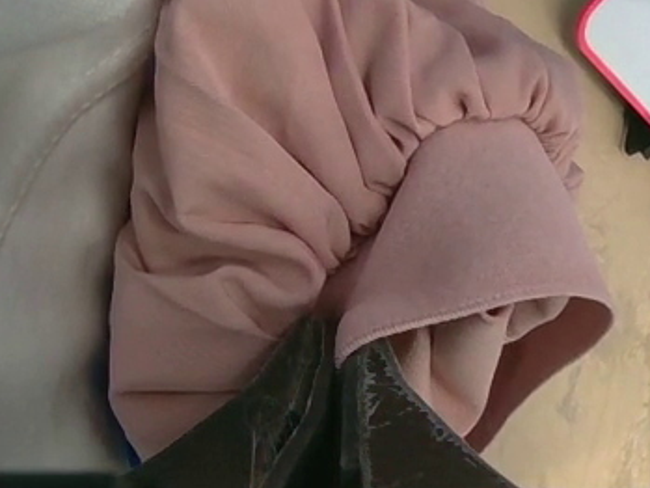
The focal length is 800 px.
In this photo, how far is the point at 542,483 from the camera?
1.765ft

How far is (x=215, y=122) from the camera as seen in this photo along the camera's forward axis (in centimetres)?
14.5

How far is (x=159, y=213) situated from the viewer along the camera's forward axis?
0.151 m

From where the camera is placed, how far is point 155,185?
150mm

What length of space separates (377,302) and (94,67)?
68mm

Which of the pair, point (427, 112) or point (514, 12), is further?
point (514, 12)

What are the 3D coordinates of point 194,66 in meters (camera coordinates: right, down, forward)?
(-0.023, -0.032, 0.145)

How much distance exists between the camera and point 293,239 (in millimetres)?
147

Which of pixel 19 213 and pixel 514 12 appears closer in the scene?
pixel 19 213

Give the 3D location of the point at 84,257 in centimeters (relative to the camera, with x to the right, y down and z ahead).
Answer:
(-4.6, 0.2, 15.7)

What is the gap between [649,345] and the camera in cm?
64.8

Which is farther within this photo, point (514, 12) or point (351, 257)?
point (514, 12)

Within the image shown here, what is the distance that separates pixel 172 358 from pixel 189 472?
0.238ft

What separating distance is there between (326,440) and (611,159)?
54.6 cm

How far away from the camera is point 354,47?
0.518 feet

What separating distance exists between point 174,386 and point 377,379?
5.5 centimetres

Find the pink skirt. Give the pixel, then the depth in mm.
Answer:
(328, 116), 151 mm

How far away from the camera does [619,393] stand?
61.3 cm
